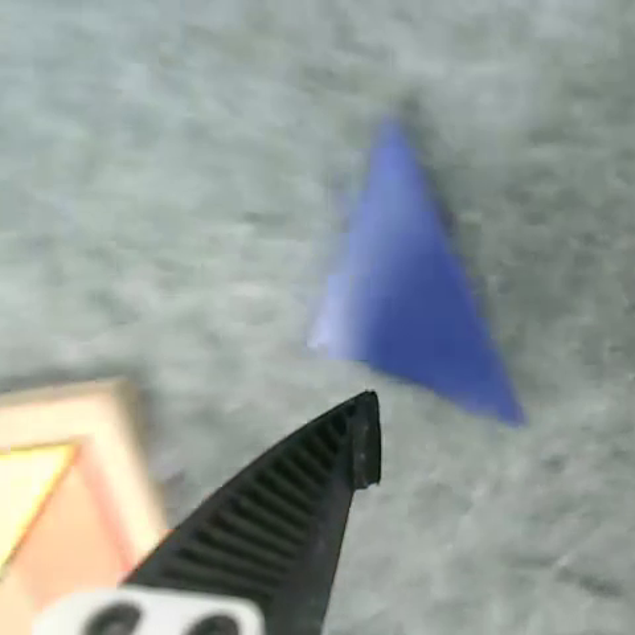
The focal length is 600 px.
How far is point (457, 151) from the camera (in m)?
0.126
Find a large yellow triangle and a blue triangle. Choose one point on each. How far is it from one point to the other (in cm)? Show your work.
Large yellow triangle: at (23, 475), depth ≈ 14.7 cm
Blue triangle: at (400, 311), depth ≈ 13.8 cm
Difference across the image ≈ 10.0 cm
Depth difference = 14.7 - 13.8 = 0.9 cm
Total distance = sqrt(difference across the image^2 + depth difference^2) = sqrt(10.0^2 + 0.9^2) = 10.0 cm
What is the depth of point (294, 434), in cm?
10.8
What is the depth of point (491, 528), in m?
0.155
